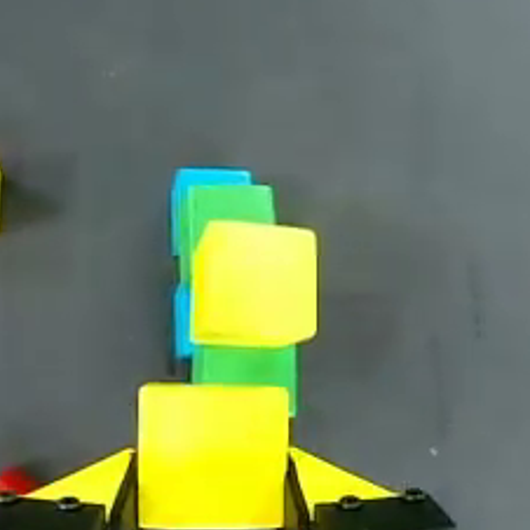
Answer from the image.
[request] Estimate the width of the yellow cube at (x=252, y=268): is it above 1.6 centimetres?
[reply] Yep.
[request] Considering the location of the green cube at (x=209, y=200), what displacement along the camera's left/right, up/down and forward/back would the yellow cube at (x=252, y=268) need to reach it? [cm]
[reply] 1.2 left, 2.3 up, 3.1 forward
